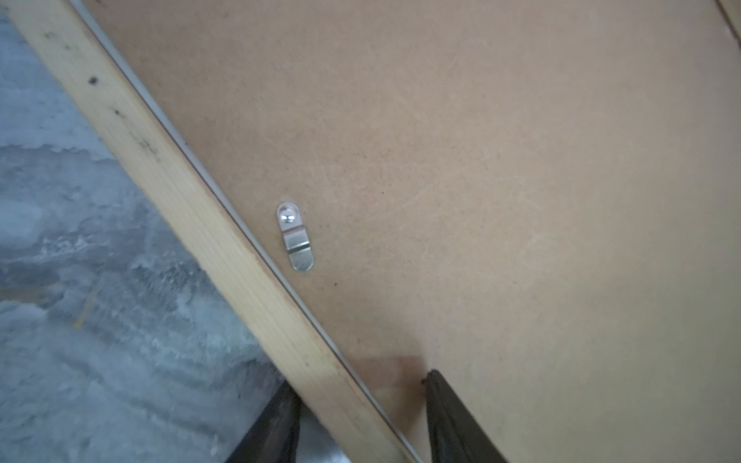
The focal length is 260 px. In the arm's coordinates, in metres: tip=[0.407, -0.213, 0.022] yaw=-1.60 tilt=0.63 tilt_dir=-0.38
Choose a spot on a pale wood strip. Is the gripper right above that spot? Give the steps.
Pale wood strip: pixel (192, 200)
Going straight down, the gripper lands at: (360, 389)
Offset right in the picture ≈ -0.055 m
Offset up in the picture ≈ 0.060 m
Picture right, in the arm's axes = (cos(yaw), sin(yaw)) = (cos(-1.60), sin(-1.60)) = (-0.029, -1.000)
Picture up, in the arm's axes = (-sin(yaw), cos(yaw)) = (1.000, -0.029)
Move = offset right * picture right + offset up * picture up = -0.055 * (-0.029, -1.000) + 0.060 * (1.000, -0.029) = (0.062, 0.053) m
Target = tip + move = (0.407, -0.213) + (0.062, 0.053) = (0.469, -0.160) m
Distance to move = sqrt(0.062^2 + 0.053^2) = 0.082 m
Lined up (within 0.02 m)? 0.082 >= 0.02, so no
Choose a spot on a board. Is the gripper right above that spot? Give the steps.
Board: pixel (481, 180)
Going straight down, the gripper lands at: (360, 389)
Offset right in the picture ≈ 0.051 m
Offset up in the picture ≈ 0.075 m
Picture right, in the arm's axes = (cos(yaw), sin(yaw)) = (cos(-1.60), sin(-1.60)) = (-0.029, -1.000)
Picture up, in the arm's axes = (-sin(yaw), cos(yaw)) = (1.000, -0.029)
Move = offset right * picture right + offset up * picture up = 0.051 * (-0.029, -1.000) + 0.075 * (1.000, -0.029) = (0.074, -0.053) m
Target = tip + move = (0.407, -0.213) + (0.074, -0.053) = (0.481, -0.266) m
Distance to move = sqrt(0.074^2 + (-0.053)^2) = 0.091 m
Lined up (within 0.02 m)? 0.091 >= 0.02, so no
